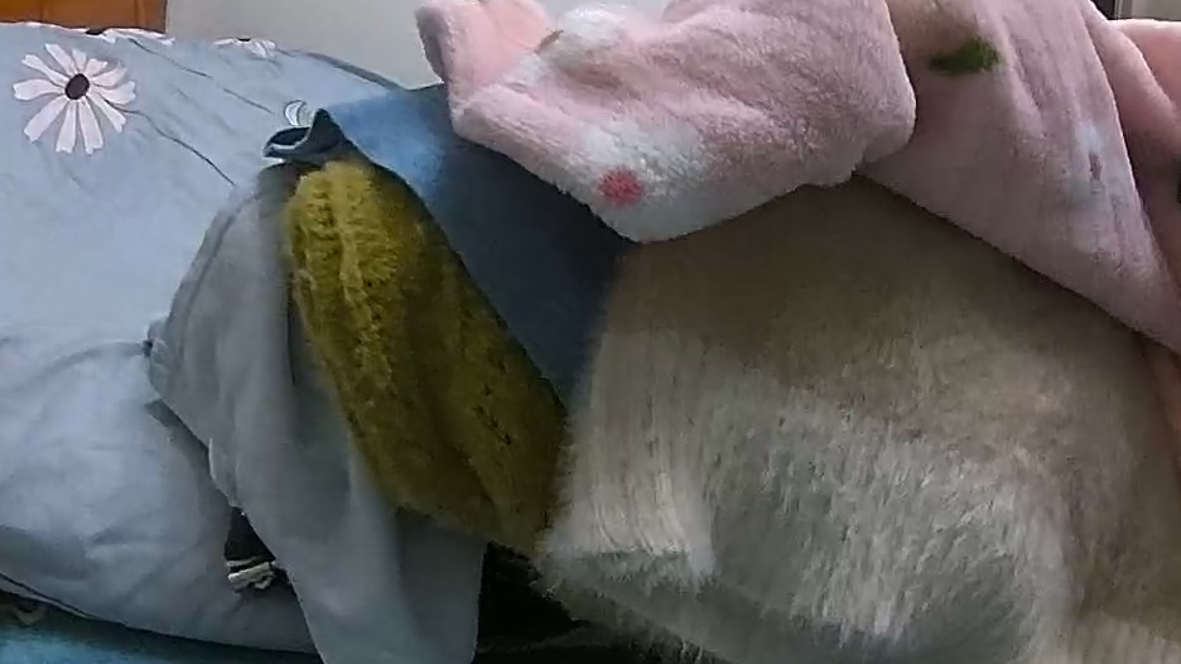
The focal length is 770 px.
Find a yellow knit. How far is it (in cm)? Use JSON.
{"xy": [457, 426], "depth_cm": 17.7}
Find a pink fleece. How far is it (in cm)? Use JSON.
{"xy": [912, 56], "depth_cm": 16.3}
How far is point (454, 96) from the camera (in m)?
0.19
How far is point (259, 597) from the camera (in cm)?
26.3
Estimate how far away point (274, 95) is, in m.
0.79
